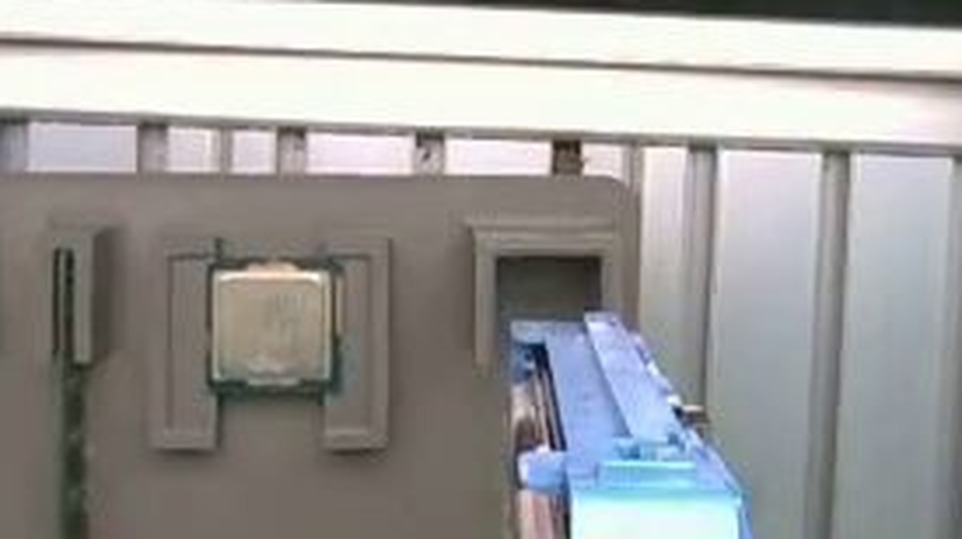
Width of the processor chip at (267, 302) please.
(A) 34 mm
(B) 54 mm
A
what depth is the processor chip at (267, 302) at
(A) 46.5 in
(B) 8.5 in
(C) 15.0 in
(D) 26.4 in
C
